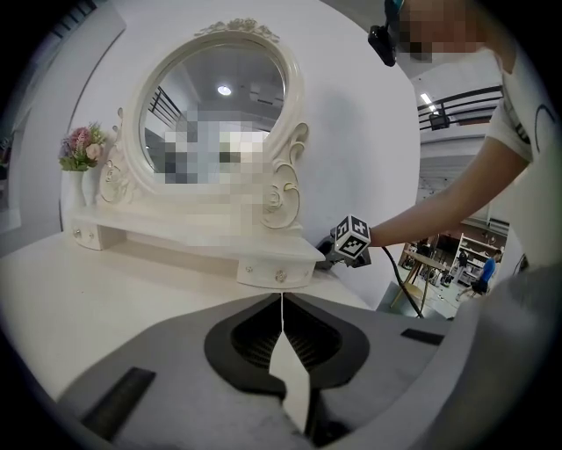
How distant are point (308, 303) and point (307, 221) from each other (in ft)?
1.066

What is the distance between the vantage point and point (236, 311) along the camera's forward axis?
0.072m

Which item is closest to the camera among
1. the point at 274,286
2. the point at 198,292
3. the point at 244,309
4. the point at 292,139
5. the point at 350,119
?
the point at 244,309

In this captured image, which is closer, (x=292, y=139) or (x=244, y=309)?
(x=244, y=309)

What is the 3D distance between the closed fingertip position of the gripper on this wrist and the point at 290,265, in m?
0.162

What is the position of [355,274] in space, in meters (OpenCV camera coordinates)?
(0.323, 0.217, 0.520)

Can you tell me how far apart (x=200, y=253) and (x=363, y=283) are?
0.698 m

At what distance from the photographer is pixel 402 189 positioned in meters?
0.505

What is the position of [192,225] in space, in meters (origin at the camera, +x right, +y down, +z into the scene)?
(-0.232, 0.000, 0.309)

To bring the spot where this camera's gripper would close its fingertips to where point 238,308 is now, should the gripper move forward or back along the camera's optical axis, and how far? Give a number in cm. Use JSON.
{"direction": "back", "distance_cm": 3.5}

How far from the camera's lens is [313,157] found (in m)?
0.354

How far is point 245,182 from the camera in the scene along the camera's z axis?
1.052ft

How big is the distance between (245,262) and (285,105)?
16.39 inches

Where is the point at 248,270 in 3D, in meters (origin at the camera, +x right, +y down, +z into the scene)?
(-0.067, 0.092, 0.261)

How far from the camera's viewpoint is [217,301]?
203mm

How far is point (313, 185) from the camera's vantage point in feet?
1.231

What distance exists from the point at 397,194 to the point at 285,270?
629 millimetres

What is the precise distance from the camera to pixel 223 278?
10.75 inches

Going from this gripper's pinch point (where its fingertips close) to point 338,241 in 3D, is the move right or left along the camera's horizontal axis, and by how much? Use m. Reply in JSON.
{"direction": "right", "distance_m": 0.134}

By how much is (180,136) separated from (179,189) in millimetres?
173

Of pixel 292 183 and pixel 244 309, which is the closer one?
pixel 244 309

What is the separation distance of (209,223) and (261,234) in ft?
0.471

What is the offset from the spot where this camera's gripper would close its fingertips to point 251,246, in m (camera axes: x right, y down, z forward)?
(-0.068, -0.011, 0.149)

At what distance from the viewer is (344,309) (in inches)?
2.82

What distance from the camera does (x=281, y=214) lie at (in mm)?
362

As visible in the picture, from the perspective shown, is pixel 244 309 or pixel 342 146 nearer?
pixel 244 309

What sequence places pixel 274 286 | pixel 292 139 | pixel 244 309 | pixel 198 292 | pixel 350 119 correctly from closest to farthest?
pixel 244 309 < pixel 198 292 < pixel 274 286 < pixel 292 139 < pixel 350 119
